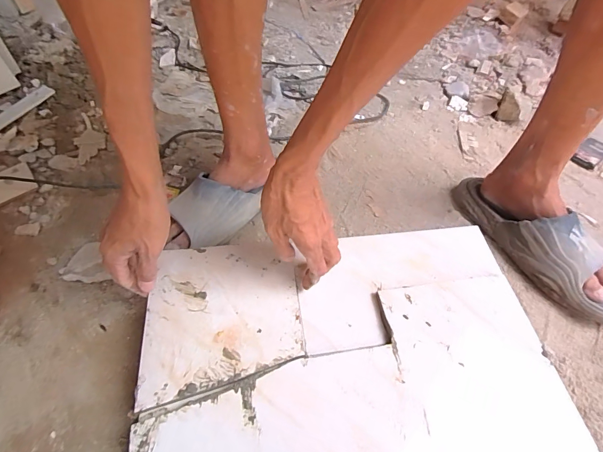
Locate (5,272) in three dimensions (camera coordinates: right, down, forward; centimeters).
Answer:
(-48.3, 7.6, 57.8)

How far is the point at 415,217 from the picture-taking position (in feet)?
2.169

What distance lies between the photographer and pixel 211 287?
48.9cm

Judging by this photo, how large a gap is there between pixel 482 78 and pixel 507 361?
85.4cm

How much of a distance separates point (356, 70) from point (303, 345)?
319 millimetres

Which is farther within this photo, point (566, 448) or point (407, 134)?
point (407, 134)

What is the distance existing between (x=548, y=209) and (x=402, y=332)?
1.020 ft

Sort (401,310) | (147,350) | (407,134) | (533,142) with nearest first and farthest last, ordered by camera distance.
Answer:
1. (147,350)
2. (401,310)
3. (533,142)
4. (407,134)

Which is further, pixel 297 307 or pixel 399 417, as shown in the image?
pixel 297 307

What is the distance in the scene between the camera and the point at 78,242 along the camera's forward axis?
2.030 feet

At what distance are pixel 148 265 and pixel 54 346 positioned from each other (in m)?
0.216

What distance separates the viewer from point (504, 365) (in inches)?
17.88

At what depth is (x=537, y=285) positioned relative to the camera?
1.843 ft

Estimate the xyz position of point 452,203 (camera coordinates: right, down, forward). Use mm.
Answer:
(276, -42, 675)

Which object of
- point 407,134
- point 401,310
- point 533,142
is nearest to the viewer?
point 401,310

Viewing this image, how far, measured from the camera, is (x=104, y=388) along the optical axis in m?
0.458

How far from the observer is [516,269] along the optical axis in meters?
0.584

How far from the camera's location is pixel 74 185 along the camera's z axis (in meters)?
0.719

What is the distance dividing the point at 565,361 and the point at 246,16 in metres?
0.607

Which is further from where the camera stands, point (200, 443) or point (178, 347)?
point (178, 347)

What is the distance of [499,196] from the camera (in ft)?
2.051

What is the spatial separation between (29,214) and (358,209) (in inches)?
24.10

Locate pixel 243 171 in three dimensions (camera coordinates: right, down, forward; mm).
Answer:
(-95, -90, 594)
